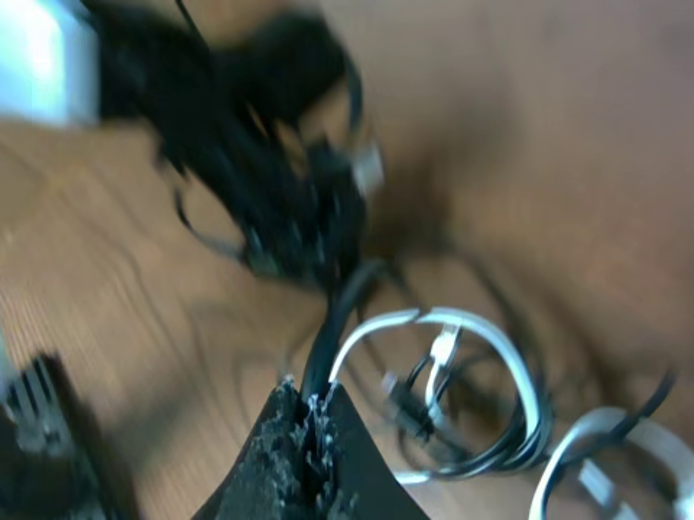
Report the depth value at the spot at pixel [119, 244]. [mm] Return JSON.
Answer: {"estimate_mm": 619}
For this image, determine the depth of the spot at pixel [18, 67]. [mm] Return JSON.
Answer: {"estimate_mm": 188}
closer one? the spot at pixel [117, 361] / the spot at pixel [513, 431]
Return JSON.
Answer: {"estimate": "spot at pixel [513, 431]"}
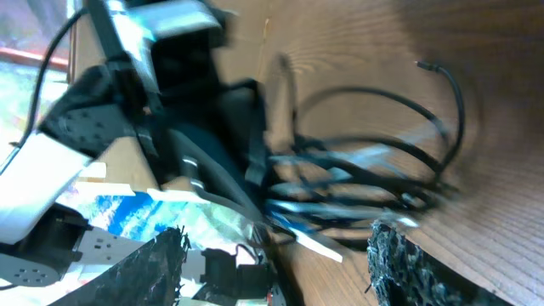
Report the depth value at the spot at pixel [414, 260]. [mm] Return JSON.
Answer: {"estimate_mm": 70}
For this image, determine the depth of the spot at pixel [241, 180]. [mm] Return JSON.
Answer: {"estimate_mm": 153}
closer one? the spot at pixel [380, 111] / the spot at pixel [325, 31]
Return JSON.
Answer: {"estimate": "spot at pixel [380, 111]"}
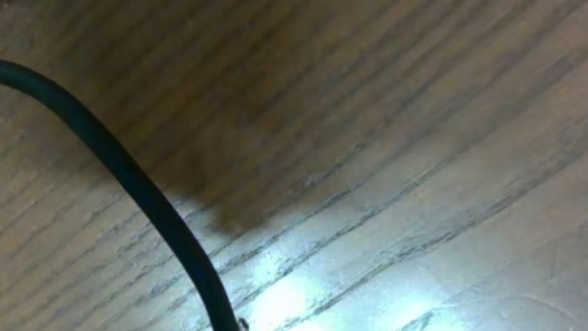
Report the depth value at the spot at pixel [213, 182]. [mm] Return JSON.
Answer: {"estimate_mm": 124}
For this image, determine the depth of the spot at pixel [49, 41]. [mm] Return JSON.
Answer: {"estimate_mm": 114}
